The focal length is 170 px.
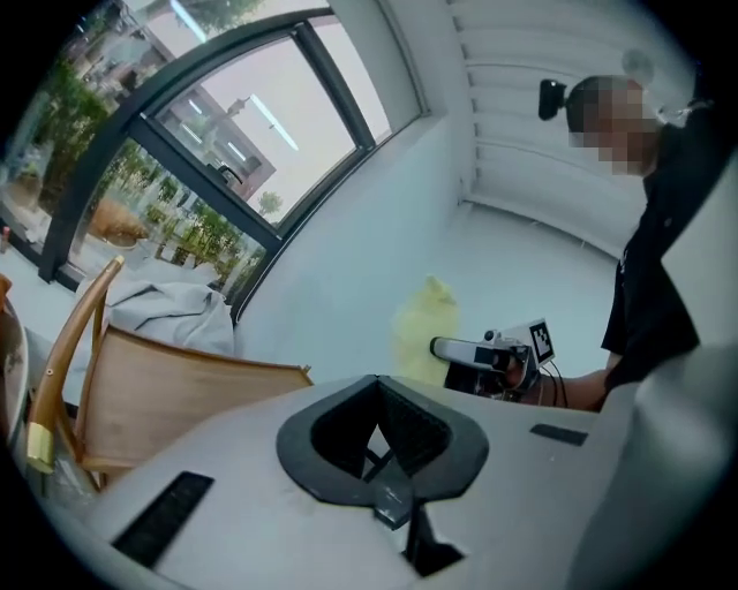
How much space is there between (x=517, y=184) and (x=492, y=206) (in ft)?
1.13

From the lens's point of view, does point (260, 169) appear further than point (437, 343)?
Yes

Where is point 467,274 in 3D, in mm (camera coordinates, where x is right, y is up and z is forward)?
(863, 160, 1439)

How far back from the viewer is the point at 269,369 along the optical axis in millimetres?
521

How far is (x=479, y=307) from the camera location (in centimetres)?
130.5

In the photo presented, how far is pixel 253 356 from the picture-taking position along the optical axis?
0.65m

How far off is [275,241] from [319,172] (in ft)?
1.47

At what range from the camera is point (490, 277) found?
1355 mm

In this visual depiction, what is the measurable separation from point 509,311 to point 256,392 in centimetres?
165.5

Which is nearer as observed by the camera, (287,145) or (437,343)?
(437,343)

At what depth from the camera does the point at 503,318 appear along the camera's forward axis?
47.29 inches

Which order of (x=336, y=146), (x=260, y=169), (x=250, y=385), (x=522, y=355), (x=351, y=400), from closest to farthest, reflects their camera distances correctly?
(x=351, y=400), (x=522, y=355), (x=250, y=385), (x=260, y=169), (x=336, y=146)

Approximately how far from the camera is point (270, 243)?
778 mm

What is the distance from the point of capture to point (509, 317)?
118.6 cm

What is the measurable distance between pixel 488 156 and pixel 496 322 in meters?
1.59

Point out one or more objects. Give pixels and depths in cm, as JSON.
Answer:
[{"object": "cloth", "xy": [421, 331], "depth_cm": 21.0}]

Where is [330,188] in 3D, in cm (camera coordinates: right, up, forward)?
(-21.9, 56.4, 84.7)

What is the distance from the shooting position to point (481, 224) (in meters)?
1.57
